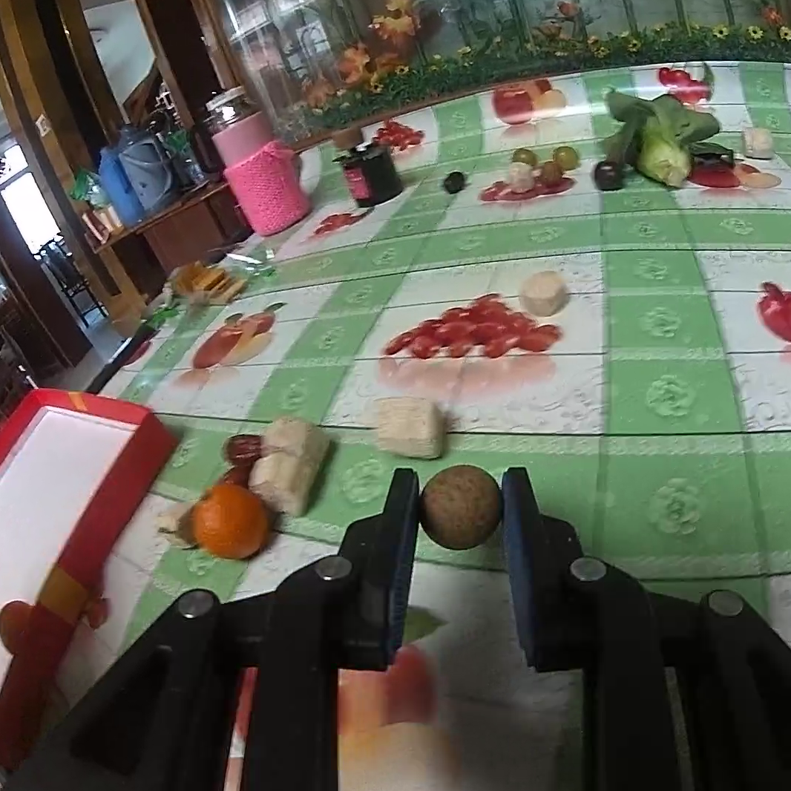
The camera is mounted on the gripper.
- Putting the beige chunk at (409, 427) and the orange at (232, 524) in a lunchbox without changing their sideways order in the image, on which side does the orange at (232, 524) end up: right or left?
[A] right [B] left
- B
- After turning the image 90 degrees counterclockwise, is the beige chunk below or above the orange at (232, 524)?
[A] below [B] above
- B
